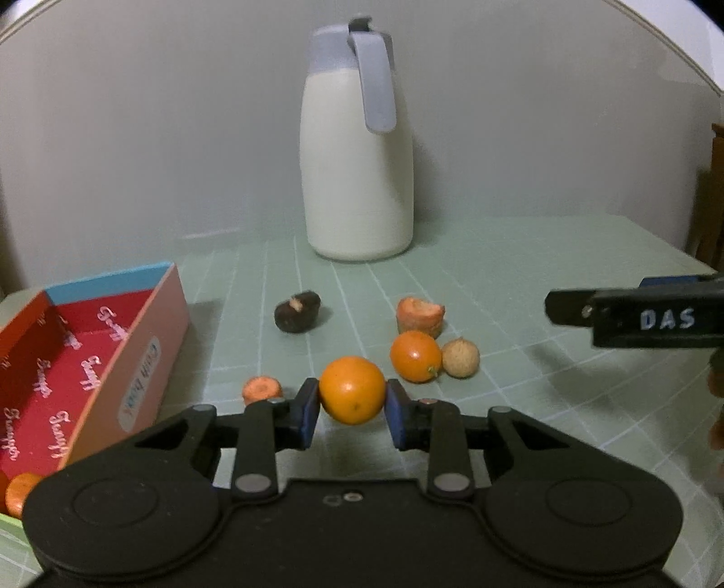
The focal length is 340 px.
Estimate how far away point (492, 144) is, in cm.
47.6
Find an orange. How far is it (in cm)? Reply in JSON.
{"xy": [350, 384], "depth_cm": 13.7}
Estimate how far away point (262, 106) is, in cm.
40.1
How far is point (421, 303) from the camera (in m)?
0.25
